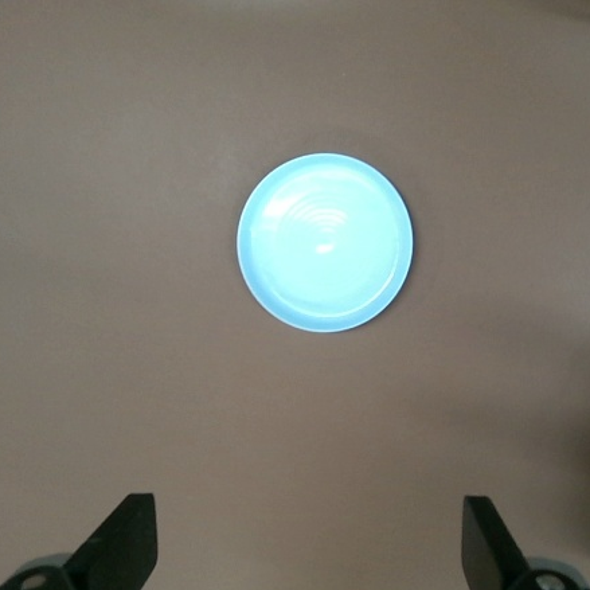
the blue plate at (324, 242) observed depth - 21.9 inches.
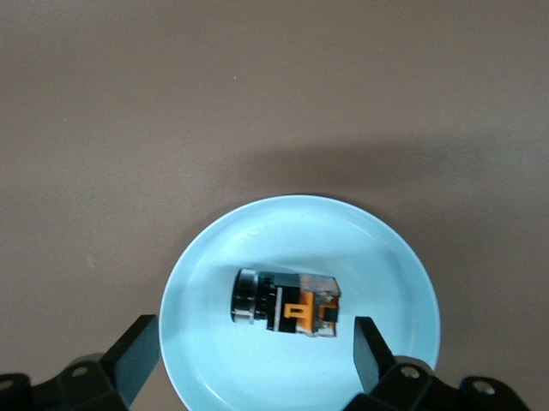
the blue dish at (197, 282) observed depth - 9.0 inches.
